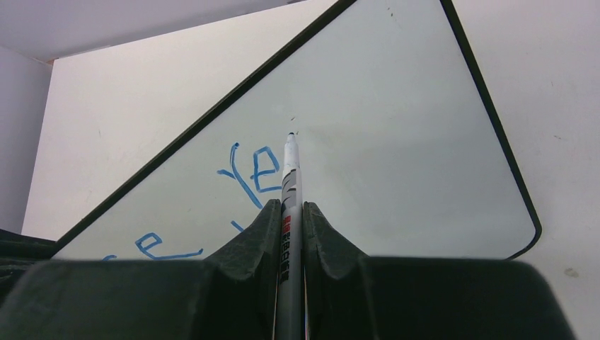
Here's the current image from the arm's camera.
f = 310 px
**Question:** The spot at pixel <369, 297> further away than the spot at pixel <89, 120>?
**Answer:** Nope

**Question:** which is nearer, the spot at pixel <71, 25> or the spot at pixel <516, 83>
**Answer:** Pretty sure it's the spot at pixel <516, 83>.

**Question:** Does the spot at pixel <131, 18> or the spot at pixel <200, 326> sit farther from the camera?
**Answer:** That would be the spot at pixel <131, 18>.

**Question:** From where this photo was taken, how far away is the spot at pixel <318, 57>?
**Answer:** 17.9 cm or so.

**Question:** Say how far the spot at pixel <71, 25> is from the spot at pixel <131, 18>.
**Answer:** About 13.1 cm, straight-line.

